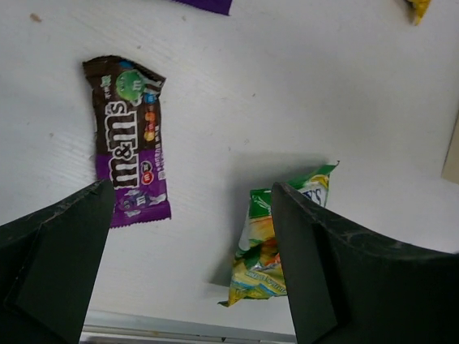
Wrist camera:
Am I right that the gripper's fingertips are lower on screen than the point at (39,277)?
no

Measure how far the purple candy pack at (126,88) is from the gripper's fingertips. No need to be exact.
approximately 12cm

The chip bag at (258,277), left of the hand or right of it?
right

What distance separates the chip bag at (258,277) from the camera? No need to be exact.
approximately 33cm

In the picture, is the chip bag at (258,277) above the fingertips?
no

